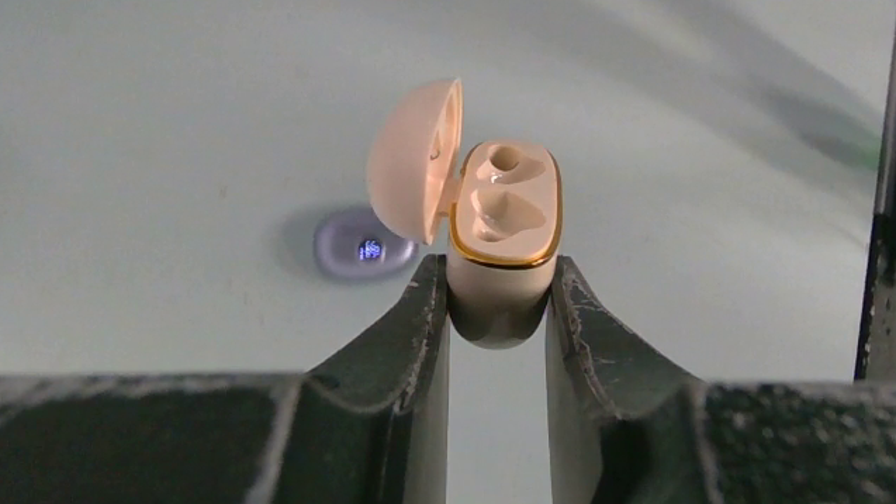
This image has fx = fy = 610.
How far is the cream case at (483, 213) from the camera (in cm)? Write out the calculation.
Real size ≈ 4.9 cm
Edges: (404, 98), (544, 301)
Size in pixels = √((544 − 404)² + (301 − 98)²) = 247 px
Depth = focal length × real size / size in pixels = 610 × 4.9 / 247 = 12.1 cm
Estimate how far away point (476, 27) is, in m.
0.496
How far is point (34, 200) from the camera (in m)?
0.350
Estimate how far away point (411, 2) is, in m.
0.489
